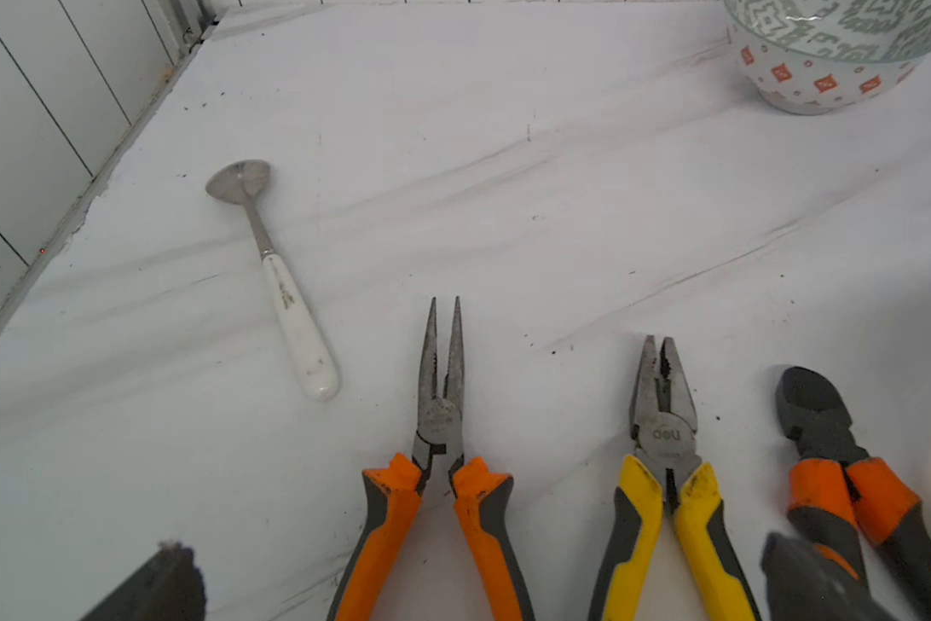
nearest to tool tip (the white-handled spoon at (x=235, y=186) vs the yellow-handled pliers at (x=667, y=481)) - The yellow-handled pliers.
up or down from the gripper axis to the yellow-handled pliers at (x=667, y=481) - Down.
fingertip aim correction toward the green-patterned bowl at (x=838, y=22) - Right: 0.241 m, up: 0.038 m.
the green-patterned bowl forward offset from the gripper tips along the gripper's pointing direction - 0.329 m.
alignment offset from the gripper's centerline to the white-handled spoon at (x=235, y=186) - Left: 0.134 m, down: 0.037 m.
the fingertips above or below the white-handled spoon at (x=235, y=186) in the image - Below.
